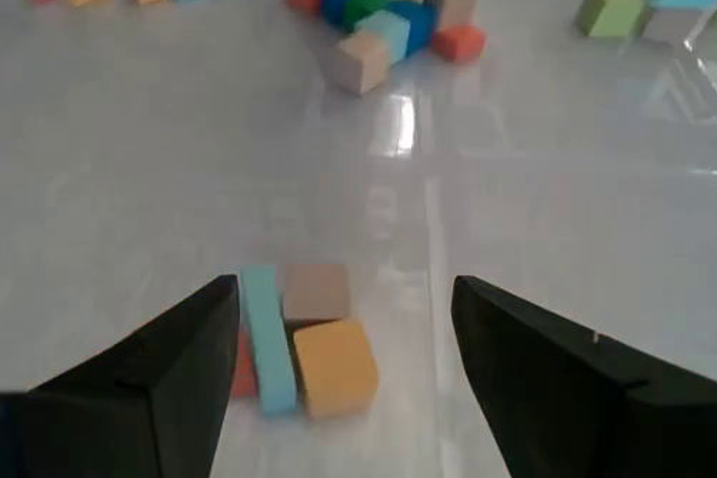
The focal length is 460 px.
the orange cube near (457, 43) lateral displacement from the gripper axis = 0.111 m to the right
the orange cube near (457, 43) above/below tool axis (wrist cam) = 0.060 m up
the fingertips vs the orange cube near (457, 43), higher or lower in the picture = lower
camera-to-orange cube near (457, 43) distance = 0.349 m
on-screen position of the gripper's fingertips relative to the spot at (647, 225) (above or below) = below
